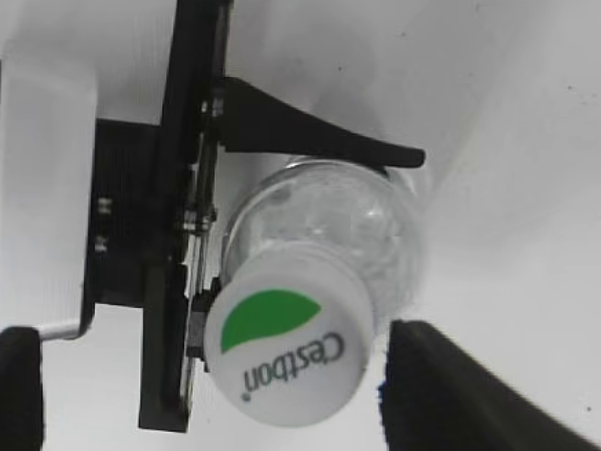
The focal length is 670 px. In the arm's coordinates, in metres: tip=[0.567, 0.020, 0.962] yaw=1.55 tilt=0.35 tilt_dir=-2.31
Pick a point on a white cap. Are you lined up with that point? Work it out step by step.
White cap: pixel (290, 326)
Going straight down, the gripper lands at: (216, 373)
Error right in the picture ≈ 0.013 m
Error up in the picture ≈ 0.009 m
Picture right, in the arm's axes = (cos(yaw), sin(yaw)) = (cos(1.55), sin(1.55)) = (0.021, 1.000)
Picture up, in the arm's axes = (-sin(yaw), cos(yaw)) = (-1.000, 0.021)
Move = error right · picture right + error up · picture up = 0.013 · (0.021, 1.000) + 0.009 · (-1.000, 0.021) = (-0.009, 0.013) m
Target = tip + move = (0.567, 0.020) + (-0.009, 0.013) = (0.558, 0.033) m
Length of the move = √((-0.009)² + 0.013²) = 0.016 m
Lined up (within 0.02 m)? 0.016 < 0.02, so yes
